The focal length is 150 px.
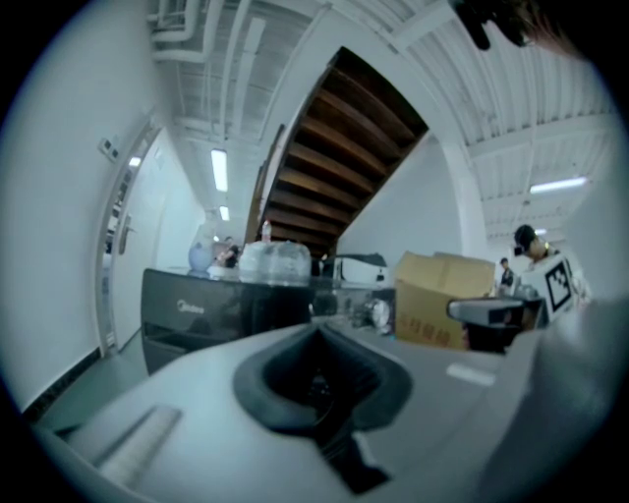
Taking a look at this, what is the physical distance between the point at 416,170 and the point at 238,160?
251.4 cm

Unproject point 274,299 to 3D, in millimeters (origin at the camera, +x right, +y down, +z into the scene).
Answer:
(-69, 80, 236)

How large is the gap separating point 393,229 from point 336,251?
3.498 ft

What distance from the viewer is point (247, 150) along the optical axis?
1792 mm

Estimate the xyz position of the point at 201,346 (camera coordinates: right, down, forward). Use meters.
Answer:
(-0.183, 0.153, 0.178)

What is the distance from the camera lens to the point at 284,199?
1617mm

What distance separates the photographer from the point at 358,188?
1.728m

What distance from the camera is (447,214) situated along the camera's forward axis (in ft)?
3.637

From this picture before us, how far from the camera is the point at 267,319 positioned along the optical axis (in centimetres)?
22.5

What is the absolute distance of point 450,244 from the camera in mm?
1082

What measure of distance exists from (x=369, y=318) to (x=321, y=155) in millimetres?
1546

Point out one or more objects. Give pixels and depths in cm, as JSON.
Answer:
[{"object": "machine", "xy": [216, 310], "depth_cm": 19.8}]

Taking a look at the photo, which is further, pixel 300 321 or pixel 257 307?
pixel 300 321

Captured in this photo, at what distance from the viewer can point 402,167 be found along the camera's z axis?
59.59 inches

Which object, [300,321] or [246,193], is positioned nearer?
[300,321]

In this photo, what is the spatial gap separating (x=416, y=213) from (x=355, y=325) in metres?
1.582

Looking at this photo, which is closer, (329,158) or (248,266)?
(248,266)

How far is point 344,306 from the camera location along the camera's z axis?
11.37 inches
